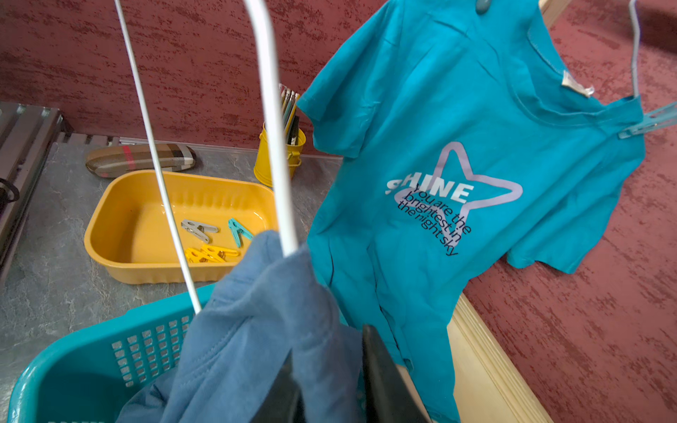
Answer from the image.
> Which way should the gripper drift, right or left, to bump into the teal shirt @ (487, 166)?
right
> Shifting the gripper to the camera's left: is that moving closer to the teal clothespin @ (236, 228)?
yes
